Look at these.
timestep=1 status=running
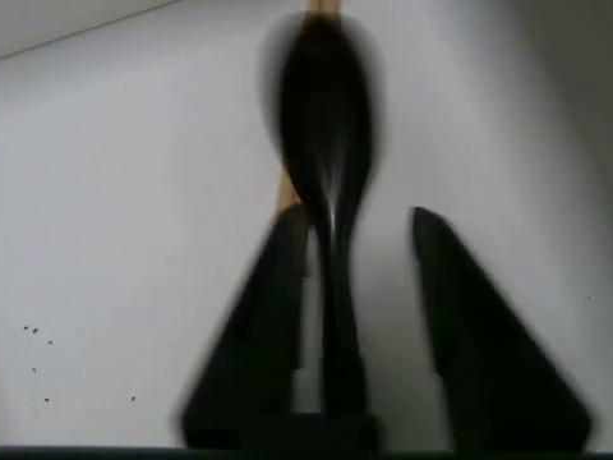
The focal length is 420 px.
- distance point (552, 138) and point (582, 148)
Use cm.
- About 1.3 centimetres
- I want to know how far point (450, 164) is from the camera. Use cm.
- About 16.3 centimetres
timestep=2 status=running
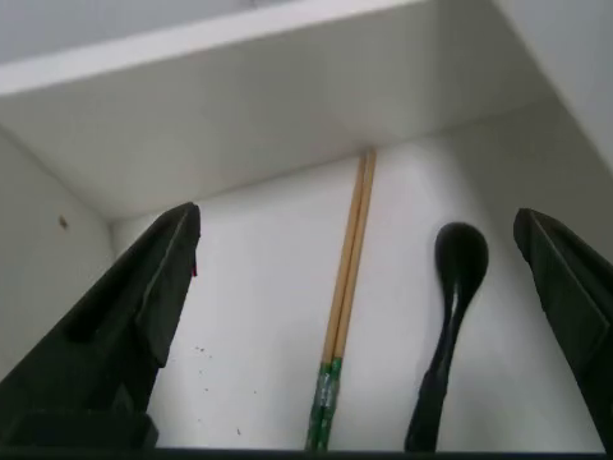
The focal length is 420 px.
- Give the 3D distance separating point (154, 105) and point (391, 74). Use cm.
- About 14.5 centimetres
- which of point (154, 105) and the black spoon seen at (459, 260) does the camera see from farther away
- The black spoon seen at (459, 260)
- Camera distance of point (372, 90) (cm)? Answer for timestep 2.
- About 27.6 centimetres
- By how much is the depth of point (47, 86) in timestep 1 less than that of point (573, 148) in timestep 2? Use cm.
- 15.2 centimetres
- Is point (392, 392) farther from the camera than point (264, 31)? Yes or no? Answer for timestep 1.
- No
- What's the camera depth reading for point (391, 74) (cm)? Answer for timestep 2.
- About 26.7 centimetres
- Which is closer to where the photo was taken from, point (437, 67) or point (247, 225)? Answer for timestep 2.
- Point (437, 67)
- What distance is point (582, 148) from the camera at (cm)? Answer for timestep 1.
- About 16.2 centimetres
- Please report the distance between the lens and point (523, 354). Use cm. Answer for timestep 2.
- About 26.8 centimetres
